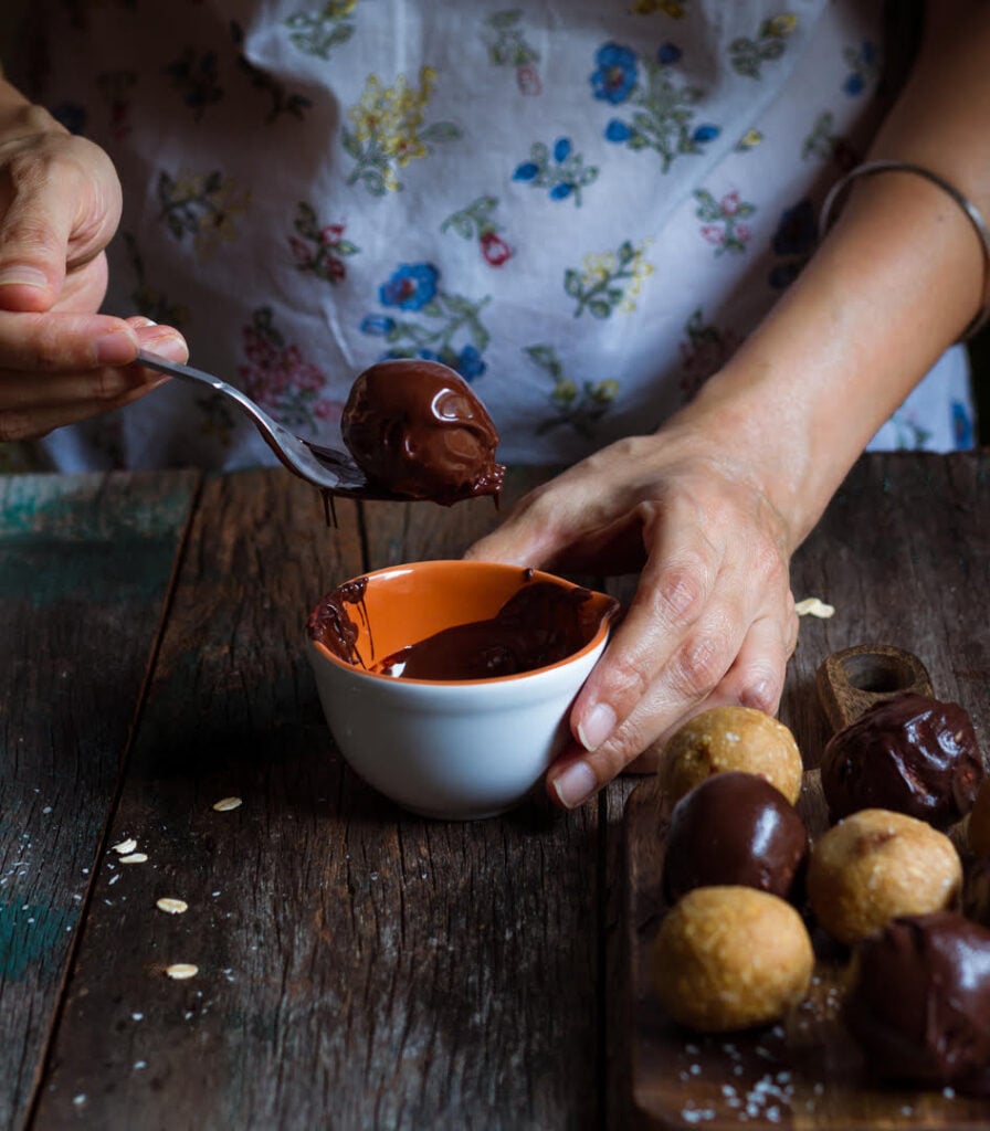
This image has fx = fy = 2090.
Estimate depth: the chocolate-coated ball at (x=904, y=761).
57.2 centimetres
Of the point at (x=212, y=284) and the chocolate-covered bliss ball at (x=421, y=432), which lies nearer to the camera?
the chocolate-covered bliss ball at (x=421, y=432)
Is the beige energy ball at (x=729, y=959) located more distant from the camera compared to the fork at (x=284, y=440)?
no
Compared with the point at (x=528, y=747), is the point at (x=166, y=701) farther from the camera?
yes
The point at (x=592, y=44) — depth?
78.9 centimetres
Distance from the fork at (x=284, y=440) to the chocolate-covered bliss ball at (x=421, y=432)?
4.5 centimetres
